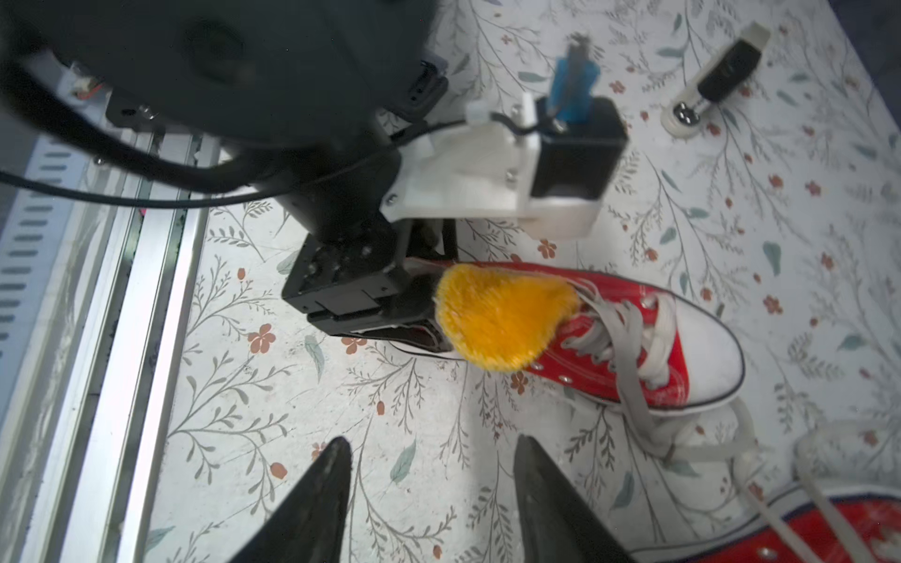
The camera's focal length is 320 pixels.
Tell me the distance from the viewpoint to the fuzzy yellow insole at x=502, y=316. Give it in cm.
~13.7cm.
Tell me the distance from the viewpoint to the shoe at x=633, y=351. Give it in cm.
~18.3cm.
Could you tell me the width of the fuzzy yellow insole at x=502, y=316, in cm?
~5.6cm.
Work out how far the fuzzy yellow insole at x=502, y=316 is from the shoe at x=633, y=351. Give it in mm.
~101mm.
